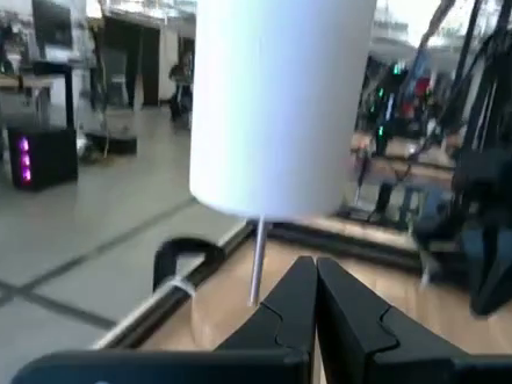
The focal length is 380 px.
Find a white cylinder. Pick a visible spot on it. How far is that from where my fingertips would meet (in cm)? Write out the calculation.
Where the fingertips would meet: at (321, 278), depth ~ 11.0 cm
White cylinder: at (281, 48), depth ~ 29.2 cm
Forward = object depth - fingertip depth = 29.2 - 11.0 = 18.2 cm
Right of the fingertips ~ -1.4 cm
Down from the fingertips ~ -14.7 cm
Straight-line distance = sqrt(forward**2 + right**2 + down**2) = sqrt(18.2**2 + (-1.4)**2 + (-14.7)**2) = 23.4 cm
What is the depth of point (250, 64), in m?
0.298
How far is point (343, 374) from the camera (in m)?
0.076
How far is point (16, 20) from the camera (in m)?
3.999
